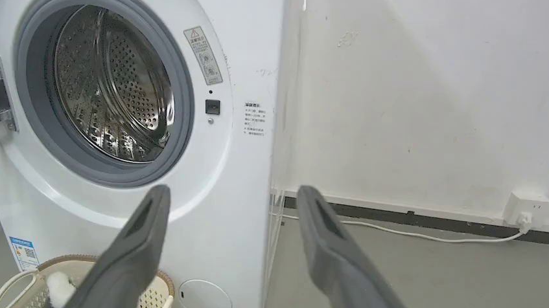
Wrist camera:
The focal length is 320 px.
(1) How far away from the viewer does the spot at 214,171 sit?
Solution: 0.507 m.
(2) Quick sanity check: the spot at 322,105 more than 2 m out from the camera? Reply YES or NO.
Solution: NO.
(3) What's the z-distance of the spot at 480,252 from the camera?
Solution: 0.973 m.
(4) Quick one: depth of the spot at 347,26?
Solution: 0.889 m.
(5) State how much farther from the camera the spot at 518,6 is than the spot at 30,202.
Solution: 0.254 m.
